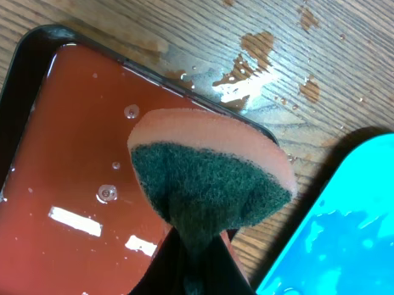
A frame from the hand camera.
Operator: What does the sponge near 212,181 measure across?
Robot: Approximately 3.9 cm.
Operator: Find the depth of the sponge near 212,181.
Robot: Approximately 7.5 cm.
